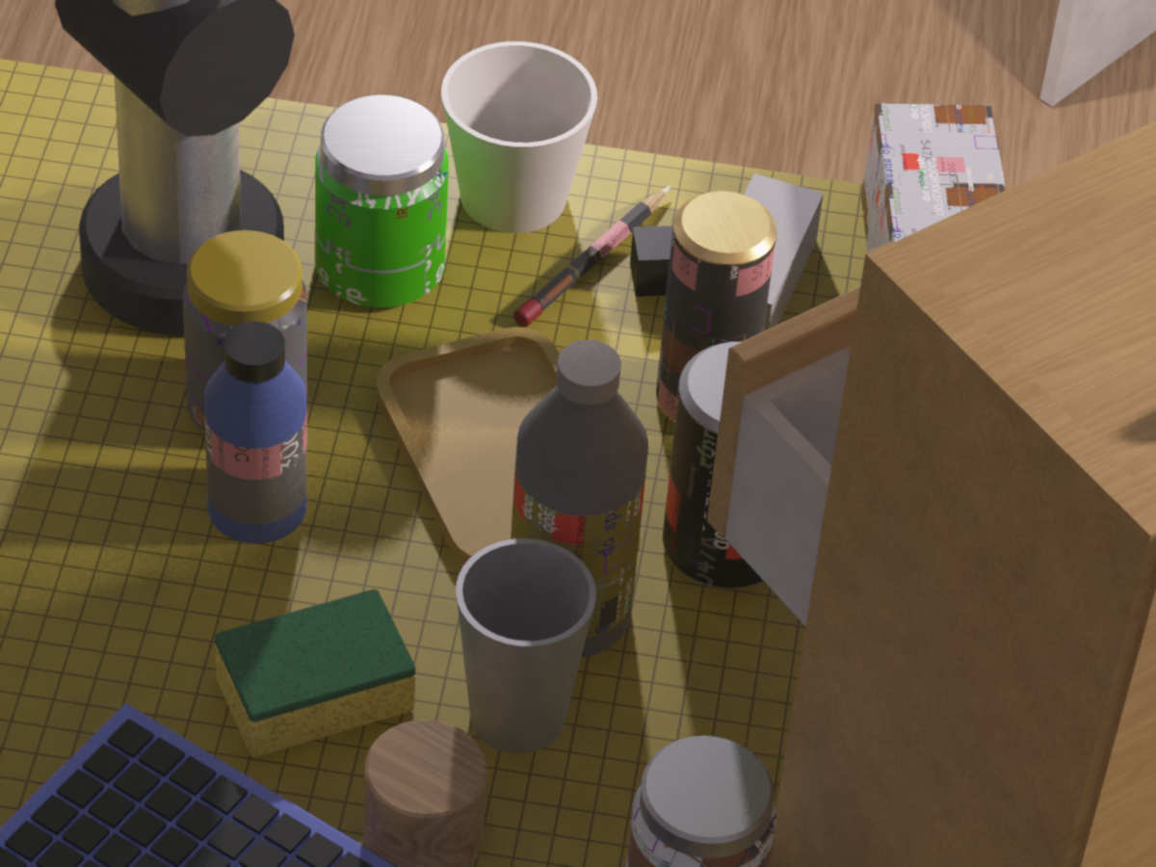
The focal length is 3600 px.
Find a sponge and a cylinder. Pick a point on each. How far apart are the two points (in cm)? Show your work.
Sponge: at (314, 672), depth ≈ 175.3 cm
Cylinder: at (425, 796), depth ≈ 168.1 cm
Difference in the image plane ≈ 7.8 cm
Depth difference = 175.3 - 168.1 = 7.2 cm
Total distance = √(difference in the image plane² + depth difference²) = √(7.8² + 7.2²) = 10.6 cm
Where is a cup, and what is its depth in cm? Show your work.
Location: (516, 131)
Edge pixels: (509, 41), (543, 226)
Size in the image = √((543 - 509)² + (226 - 41)²) = 188 px
Real size ≈ 10.4 cm
Depth = focal length · real size / size in the image = 3600 · 10.4 / 188 = 199.1 cm
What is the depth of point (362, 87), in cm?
317.0
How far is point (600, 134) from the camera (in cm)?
314.6
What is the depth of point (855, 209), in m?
2.04
